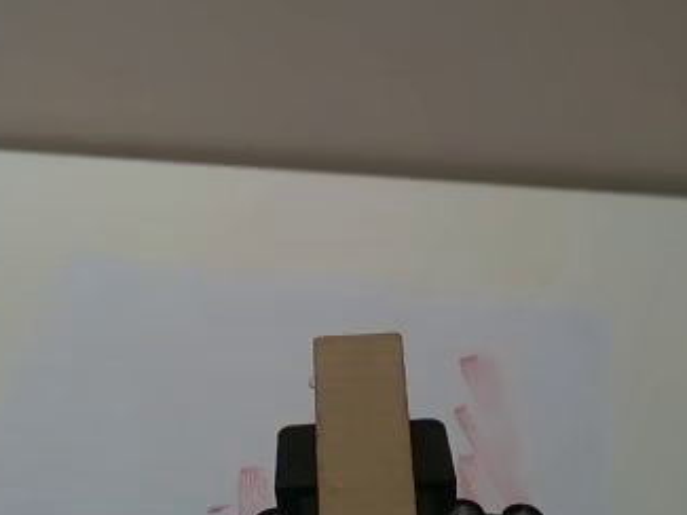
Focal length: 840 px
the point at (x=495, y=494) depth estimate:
26.1cm
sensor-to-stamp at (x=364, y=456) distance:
16.4cm
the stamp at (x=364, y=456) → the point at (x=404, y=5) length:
18.0cm
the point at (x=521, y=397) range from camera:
28.1cm
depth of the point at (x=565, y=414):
27.6cm
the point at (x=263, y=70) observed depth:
32.5cm
